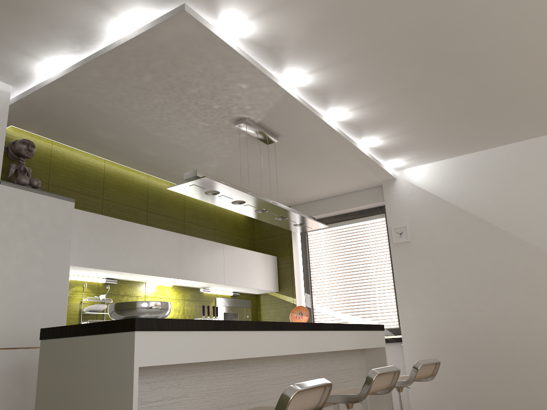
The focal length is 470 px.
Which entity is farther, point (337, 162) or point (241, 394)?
point (337, 162)

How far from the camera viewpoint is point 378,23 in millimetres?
2746

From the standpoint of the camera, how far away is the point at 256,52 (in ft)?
9.68

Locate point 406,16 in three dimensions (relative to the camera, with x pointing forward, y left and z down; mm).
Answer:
(2700, -757, -1076)

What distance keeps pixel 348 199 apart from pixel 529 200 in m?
1.89

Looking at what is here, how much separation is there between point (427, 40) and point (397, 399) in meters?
3.49

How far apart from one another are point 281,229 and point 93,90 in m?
3.27

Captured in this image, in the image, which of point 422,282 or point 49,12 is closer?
point 49,12

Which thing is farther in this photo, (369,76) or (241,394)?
(369,76)

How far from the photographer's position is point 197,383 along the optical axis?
2474mm

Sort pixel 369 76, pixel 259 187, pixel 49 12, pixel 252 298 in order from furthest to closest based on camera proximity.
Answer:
1. pixel 252 298
2. pixel 259 187
3. pixel 369 76
4. pixel 49 12

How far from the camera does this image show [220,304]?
527 centimetres

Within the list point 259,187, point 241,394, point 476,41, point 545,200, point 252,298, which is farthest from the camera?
point 252,298

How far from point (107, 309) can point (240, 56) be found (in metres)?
2.44

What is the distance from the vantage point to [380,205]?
5418mm

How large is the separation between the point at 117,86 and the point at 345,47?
4.88 feet

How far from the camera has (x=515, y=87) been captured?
3.55 metres

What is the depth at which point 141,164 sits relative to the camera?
14.3 ft

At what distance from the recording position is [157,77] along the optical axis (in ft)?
9.87

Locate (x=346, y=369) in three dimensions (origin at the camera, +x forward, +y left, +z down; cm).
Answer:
(399, -61, 138)

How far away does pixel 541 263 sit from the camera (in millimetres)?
4229

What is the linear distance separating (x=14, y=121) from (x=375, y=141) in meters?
2.97

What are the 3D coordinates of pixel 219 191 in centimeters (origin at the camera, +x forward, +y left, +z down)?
(327, 37, -9)
